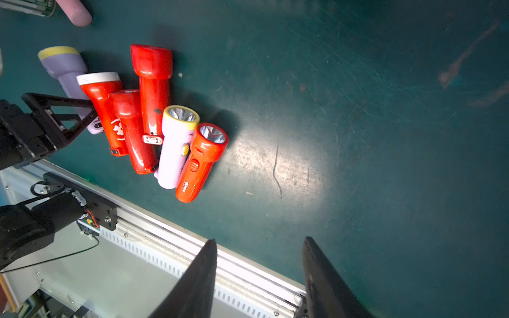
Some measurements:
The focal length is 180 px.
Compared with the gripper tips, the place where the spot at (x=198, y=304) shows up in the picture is lower.
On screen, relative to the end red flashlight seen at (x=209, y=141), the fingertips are lower.
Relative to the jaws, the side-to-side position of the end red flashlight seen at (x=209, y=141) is 6.0 cm to the left.
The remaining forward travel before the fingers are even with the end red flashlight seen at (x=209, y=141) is 14.3 cm.
